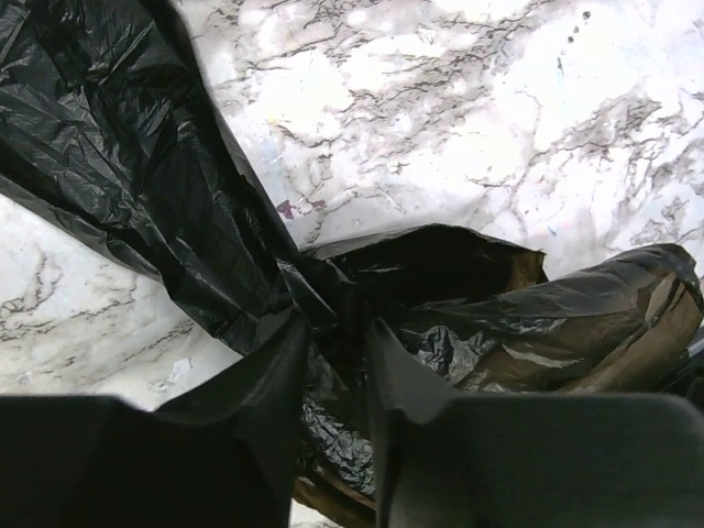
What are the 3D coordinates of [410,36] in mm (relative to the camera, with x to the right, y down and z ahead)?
(28, -116, 214)

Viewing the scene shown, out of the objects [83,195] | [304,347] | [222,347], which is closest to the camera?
[304,347]

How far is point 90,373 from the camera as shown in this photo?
0.583ft

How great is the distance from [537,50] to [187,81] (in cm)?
20.0

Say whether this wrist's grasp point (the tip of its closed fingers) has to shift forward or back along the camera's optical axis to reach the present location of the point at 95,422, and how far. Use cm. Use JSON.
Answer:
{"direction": "back", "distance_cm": 11.3}

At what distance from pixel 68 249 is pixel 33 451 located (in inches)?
6.44

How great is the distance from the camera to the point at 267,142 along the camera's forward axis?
0.19 m

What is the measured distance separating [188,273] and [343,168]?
8.8 cm

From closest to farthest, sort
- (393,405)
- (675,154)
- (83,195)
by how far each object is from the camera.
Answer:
(393,405) < (83,195) < (675,154)

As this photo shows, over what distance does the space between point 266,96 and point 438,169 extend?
0.10 m

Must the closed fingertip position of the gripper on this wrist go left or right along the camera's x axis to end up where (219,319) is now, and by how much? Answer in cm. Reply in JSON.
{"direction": "left", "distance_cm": 5.1}

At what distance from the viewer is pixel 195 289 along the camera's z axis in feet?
0.58

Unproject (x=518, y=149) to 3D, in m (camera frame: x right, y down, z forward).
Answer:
(0.098, -0.073, 0.259)

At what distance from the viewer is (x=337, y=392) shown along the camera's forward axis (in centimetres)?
15.3

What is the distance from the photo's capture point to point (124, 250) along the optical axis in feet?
0.56

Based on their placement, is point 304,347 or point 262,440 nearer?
point 262,440

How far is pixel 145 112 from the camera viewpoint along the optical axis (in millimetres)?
167

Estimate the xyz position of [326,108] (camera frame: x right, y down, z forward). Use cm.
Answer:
(-1.4, -7.6, 20.2)

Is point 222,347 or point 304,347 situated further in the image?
point 222,347

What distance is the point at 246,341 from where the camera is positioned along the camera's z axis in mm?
187

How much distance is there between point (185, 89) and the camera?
170 millimetres

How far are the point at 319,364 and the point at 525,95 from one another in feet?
0.68

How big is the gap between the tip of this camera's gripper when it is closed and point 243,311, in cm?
5.2

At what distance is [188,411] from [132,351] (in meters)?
0.13

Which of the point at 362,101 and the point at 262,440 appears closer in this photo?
the point at 262,440

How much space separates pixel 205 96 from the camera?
175 millimetres

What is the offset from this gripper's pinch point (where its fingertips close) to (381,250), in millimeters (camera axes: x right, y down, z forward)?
(18, -27, 37)
